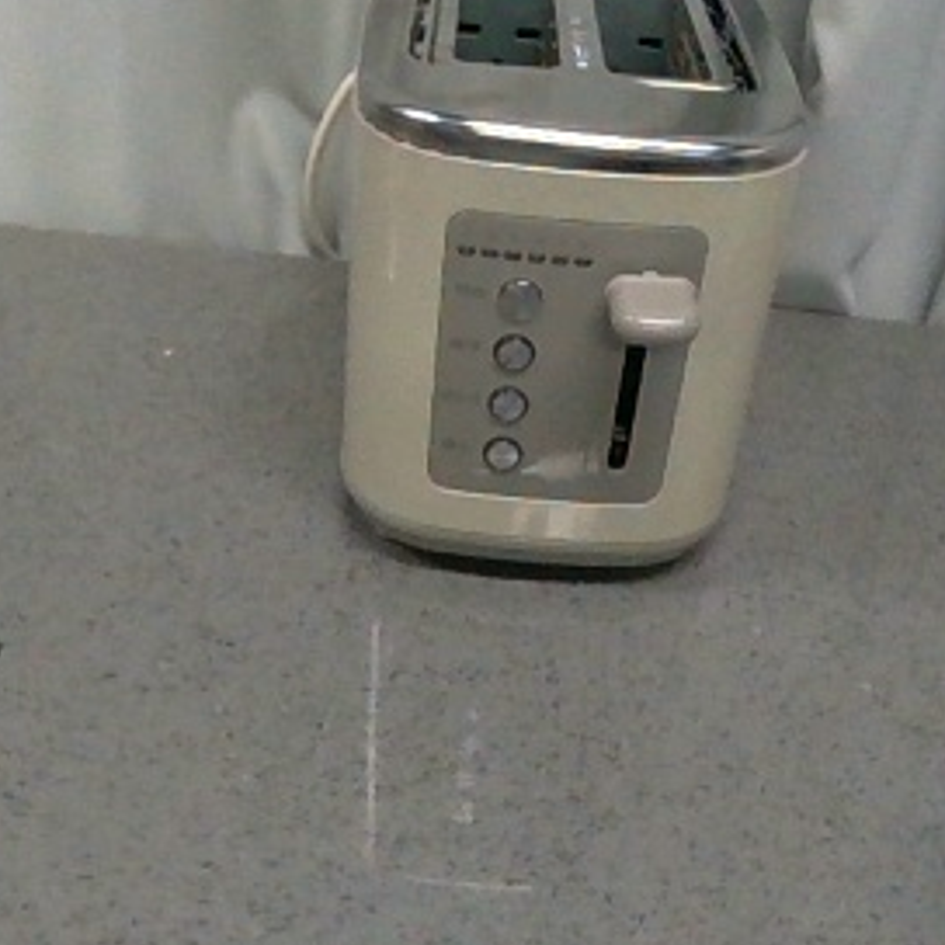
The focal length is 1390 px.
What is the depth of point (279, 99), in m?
0.718
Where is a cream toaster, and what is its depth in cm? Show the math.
Pixel: (578, 109)
Edge pixels: (345, 232), (778, 265)
Apparent size = sqrt((778 - 345)**2 + (265 - 232)**2) = 434 px
Actual size ~ 14.5 cm
Depth = focal length * actual size / apparent size = 1390 * 14.5 / 434 = 46.4 cm
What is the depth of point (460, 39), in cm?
54.7
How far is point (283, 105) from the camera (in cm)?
71.9
